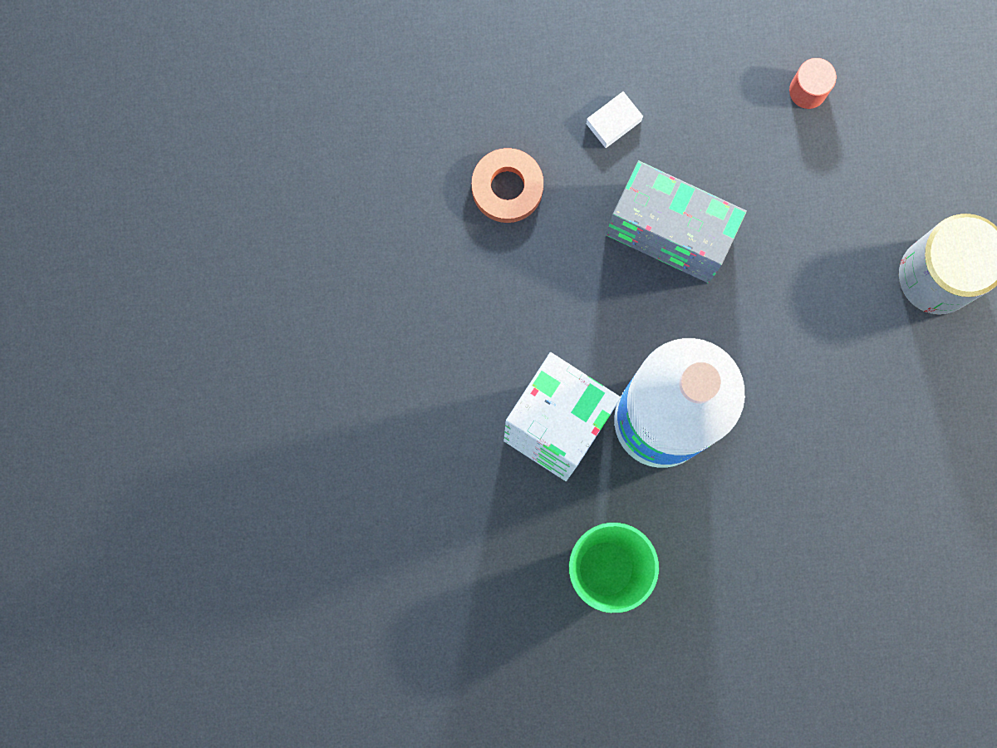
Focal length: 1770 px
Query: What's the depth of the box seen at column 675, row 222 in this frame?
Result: Approx. 5.2 ft.
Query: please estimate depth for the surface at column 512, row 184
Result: Approx. 5.5 ft.
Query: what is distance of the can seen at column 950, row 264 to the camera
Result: Approx. 5.1 ft.
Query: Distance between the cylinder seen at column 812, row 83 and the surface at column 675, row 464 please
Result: Approx. 1.2 ft.
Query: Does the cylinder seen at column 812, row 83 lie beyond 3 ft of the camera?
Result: Yes.
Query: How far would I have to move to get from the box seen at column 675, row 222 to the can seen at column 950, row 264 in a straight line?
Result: Approx. 0.8 ft.
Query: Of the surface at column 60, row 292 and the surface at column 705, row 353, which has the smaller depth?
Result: The surface at column 705, row 353.
